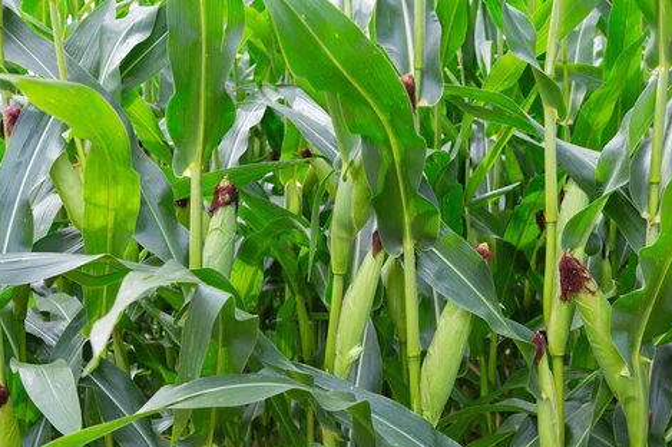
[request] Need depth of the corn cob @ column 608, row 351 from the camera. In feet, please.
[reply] 5.2
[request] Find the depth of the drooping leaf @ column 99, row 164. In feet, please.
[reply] 5.1
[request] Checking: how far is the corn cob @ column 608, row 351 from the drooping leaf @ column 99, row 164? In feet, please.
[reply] 2.2
